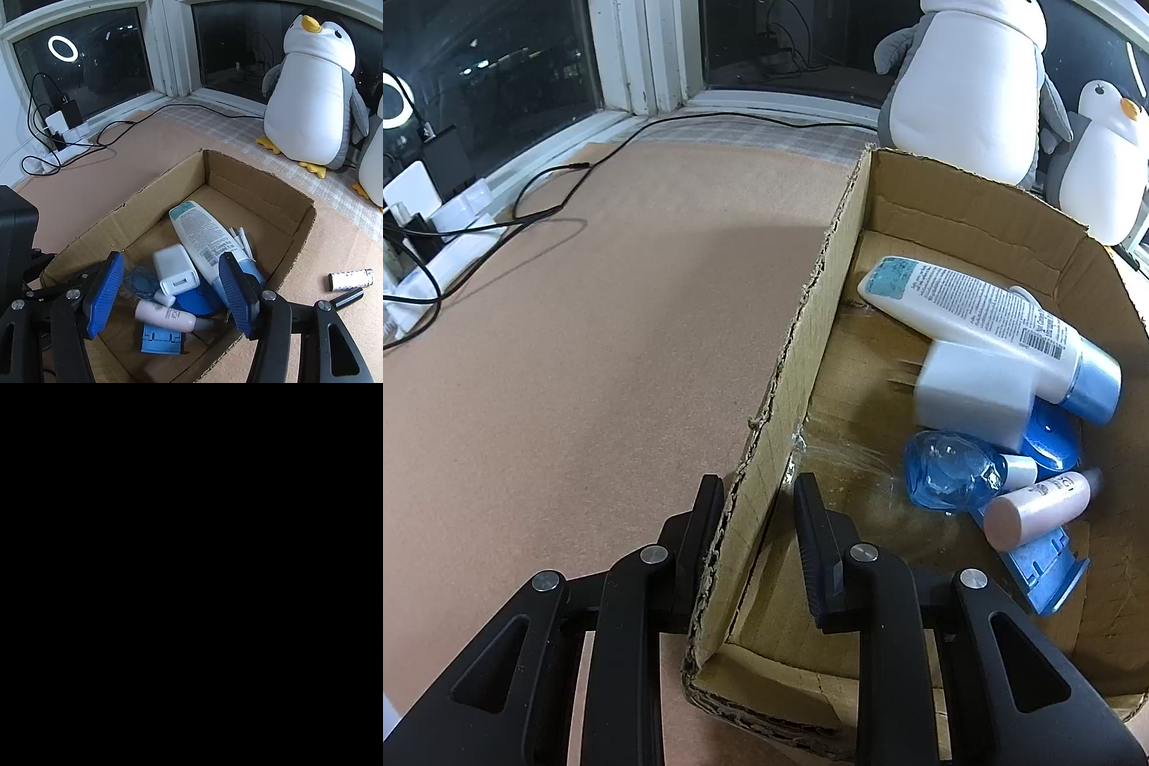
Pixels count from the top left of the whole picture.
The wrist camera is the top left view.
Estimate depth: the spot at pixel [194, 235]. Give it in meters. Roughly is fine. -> 0.21 meters.
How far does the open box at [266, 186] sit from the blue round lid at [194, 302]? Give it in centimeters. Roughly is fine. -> 15 centimeters.
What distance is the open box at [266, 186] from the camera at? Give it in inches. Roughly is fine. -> 9 inches.
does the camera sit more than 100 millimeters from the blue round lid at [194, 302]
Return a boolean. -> True
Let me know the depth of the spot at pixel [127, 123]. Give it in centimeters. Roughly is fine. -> 49 centimeters.
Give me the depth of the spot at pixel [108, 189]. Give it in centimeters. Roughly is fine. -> 32 centimeters.
